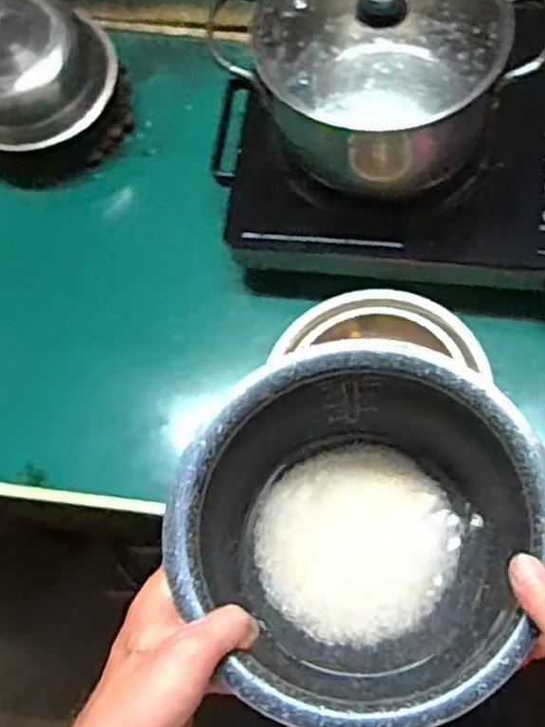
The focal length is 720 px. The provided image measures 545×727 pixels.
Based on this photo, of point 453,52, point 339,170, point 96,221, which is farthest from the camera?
point 96,221

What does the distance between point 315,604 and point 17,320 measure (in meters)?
0.544

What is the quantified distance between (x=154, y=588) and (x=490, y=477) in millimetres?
248

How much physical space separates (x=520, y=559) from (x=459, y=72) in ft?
1.425

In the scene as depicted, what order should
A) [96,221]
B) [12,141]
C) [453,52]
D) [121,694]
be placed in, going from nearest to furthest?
[121,694] → [453,52] → [12,141] → [96,221]

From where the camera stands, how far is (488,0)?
0.655 m

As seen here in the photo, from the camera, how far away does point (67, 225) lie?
3.143 feet

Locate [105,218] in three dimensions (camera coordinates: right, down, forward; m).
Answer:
(-0.203, -0.176, 0.979)

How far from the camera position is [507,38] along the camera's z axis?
634mm

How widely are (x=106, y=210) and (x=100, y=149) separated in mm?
101

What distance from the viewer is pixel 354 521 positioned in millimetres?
522

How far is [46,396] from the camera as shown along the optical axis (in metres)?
0.873

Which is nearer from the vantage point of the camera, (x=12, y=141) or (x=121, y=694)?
(x=121, y=694)

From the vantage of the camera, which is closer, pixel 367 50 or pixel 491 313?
pixel 367 50

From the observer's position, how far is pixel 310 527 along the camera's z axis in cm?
52.1

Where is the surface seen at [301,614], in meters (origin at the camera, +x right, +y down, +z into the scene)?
(0.021, 0.181, 0.500)

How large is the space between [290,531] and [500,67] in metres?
0.426

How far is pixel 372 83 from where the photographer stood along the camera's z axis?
24.92 inches

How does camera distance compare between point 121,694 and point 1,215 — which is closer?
point 121,694

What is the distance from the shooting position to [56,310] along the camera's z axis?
3.041ft

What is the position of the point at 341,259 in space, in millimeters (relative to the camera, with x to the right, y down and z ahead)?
(76, -106, 779)

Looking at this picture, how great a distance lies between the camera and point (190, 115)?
3.202 feet

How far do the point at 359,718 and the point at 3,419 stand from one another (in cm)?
60.4
